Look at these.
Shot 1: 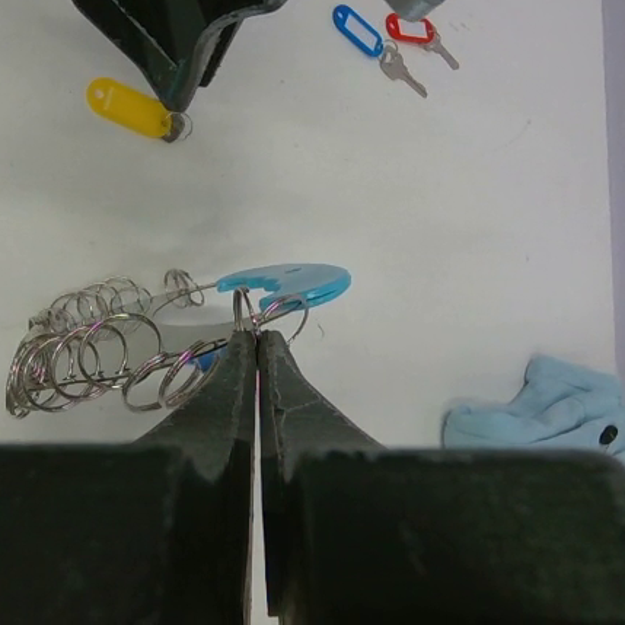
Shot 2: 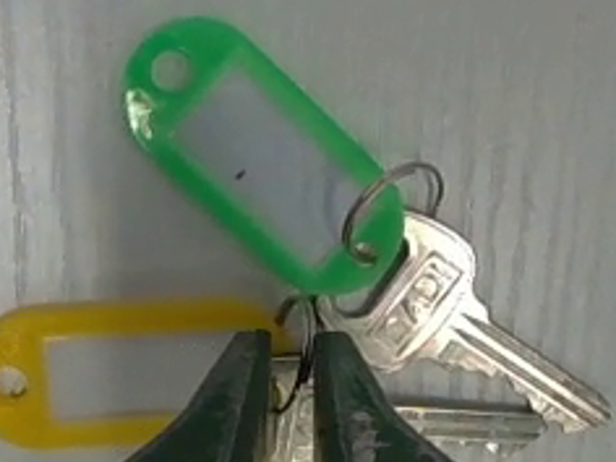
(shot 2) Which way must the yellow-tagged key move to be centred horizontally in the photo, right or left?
Right
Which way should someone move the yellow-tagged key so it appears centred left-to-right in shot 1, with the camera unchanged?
Right
